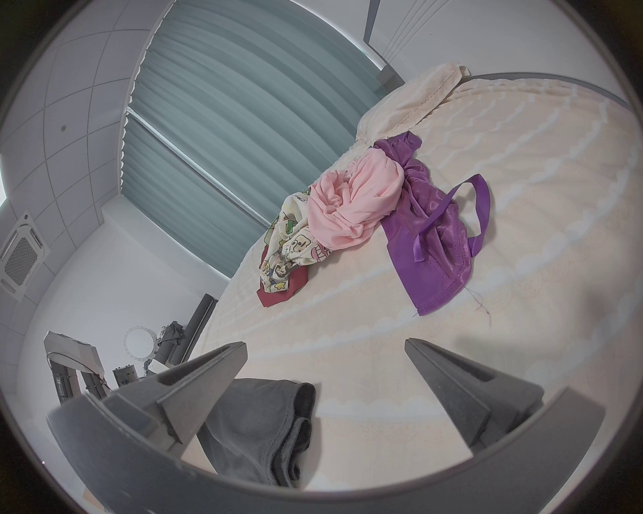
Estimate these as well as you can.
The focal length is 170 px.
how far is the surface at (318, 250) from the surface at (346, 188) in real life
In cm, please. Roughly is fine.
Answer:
14
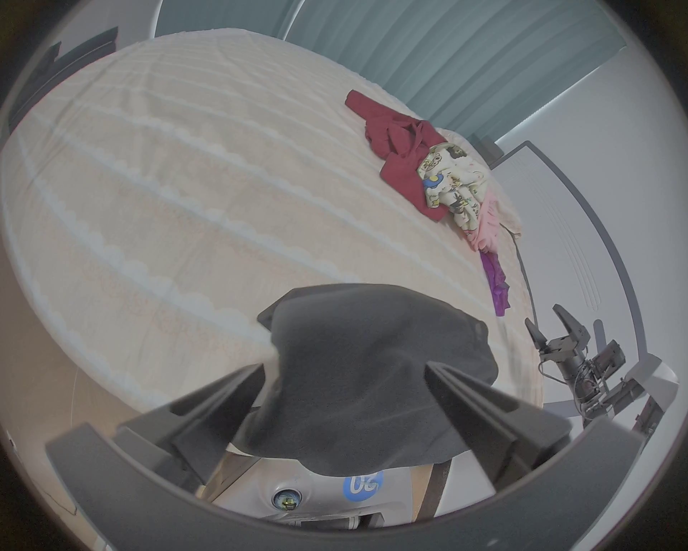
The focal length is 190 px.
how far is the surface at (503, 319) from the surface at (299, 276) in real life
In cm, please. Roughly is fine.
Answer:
49
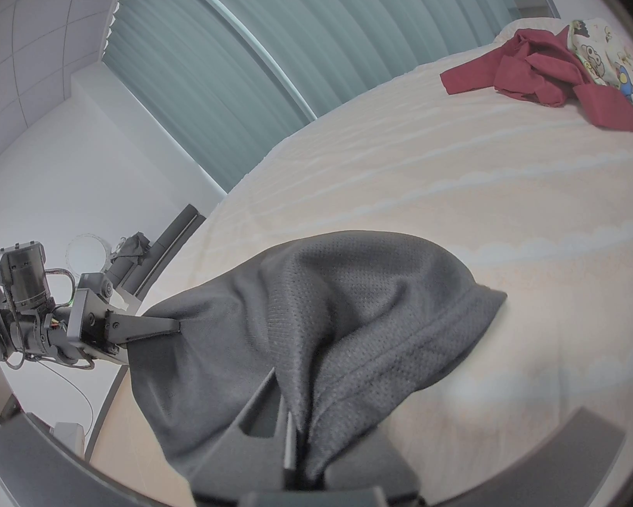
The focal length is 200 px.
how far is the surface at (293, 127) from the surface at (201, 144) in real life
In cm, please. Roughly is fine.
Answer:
115
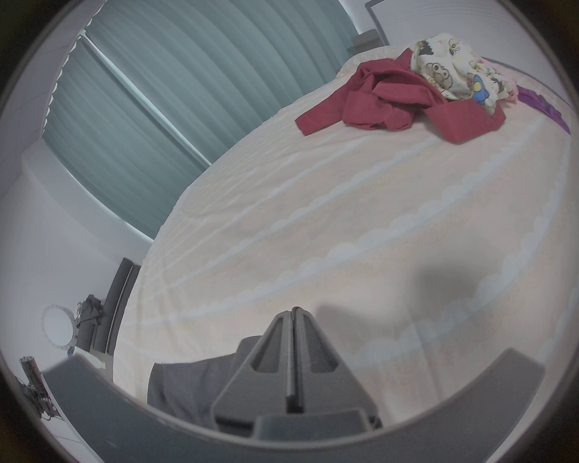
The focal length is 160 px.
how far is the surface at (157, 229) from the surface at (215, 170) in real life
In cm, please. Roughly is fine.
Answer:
176
